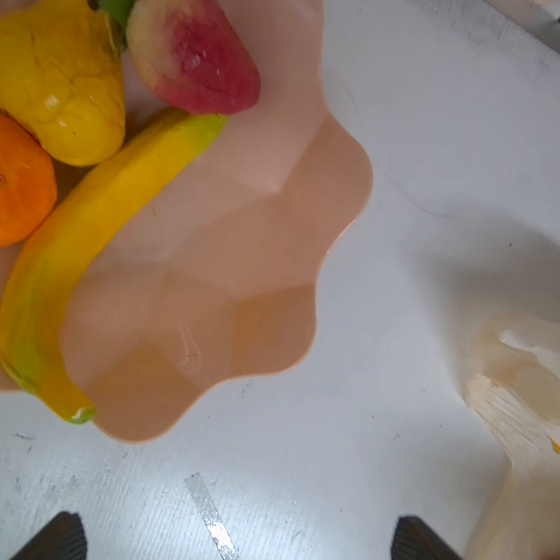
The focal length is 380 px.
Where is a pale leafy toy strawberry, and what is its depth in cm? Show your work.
Pixel: (194, 64)
Edges: (139, 75), (225, 16)
Size in the image = √((225 − 139)² + (75 − 16)²) = 104 px
Physical size ≈ 5.1 cm
Distance from the camera = focal length × physical size / size in the image = 380 × 5.1 / 104 = 18.6 cm
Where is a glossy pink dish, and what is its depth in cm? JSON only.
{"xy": [194, 301], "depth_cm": 24.9}
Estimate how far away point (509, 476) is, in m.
0.339
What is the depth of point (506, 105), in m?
0.291
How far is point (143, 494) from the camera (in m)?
0.270
